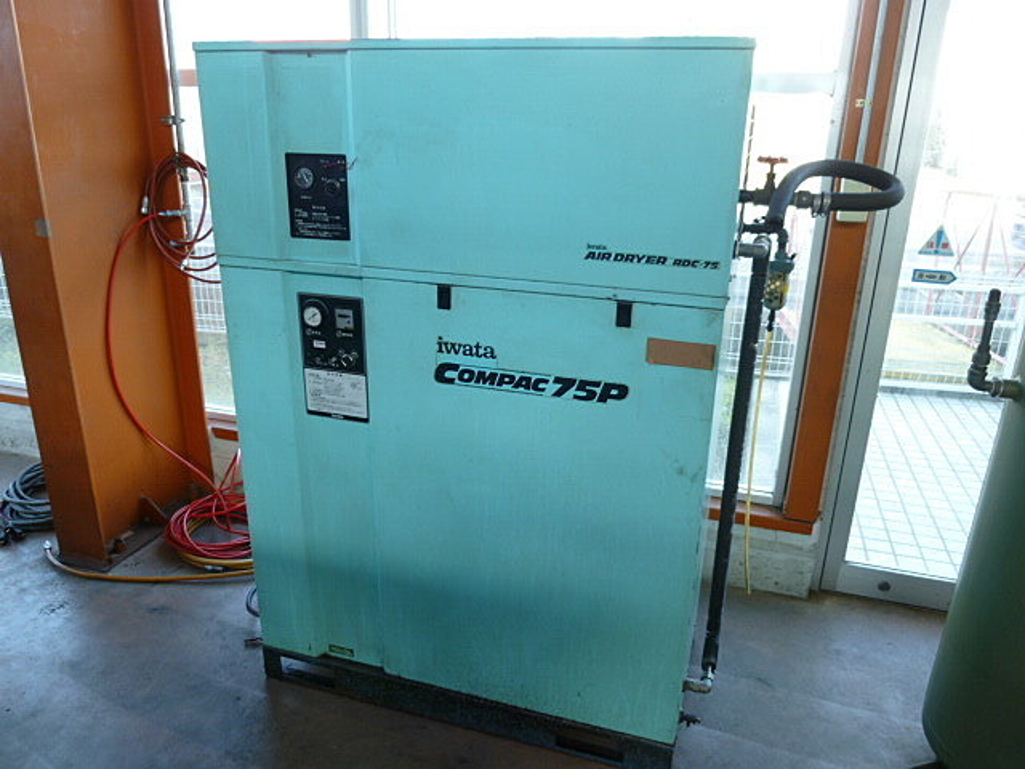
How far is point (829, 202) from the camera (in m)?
1.538
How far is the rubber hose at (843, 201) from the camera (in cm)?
160.6
